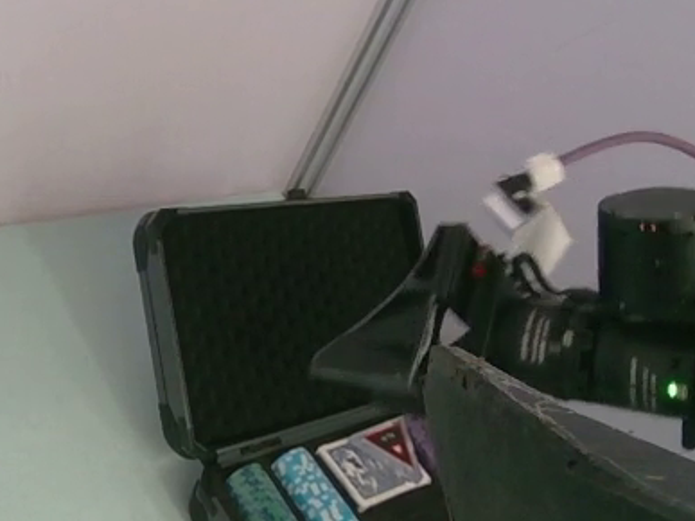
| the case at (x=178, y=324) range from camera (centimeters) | 62.0 |
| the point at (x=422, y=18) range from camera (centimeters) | 97.8 |
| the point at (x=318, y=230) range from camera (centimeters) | 74.7 |
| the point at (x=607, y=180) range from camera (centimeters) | 87.1 |
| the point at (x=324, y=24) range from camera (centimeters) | 93.5 |
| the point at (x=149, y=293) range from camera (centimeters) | 62.9 |
